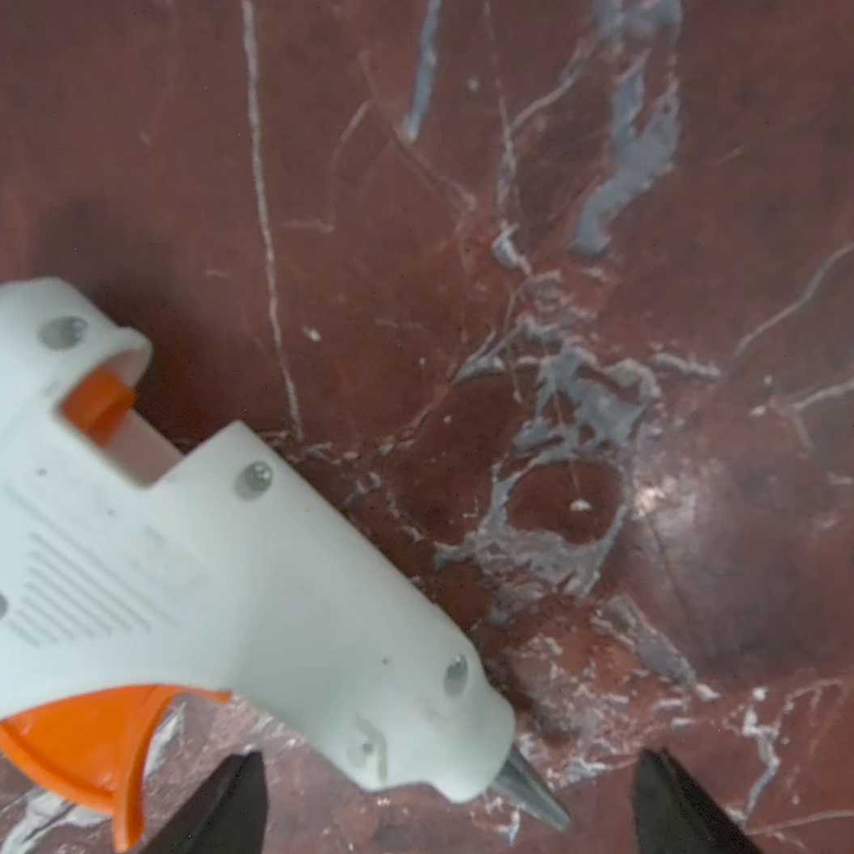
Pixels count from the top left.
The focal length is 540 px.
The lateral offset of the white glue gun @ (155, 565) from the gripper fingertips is 0.04 m left.
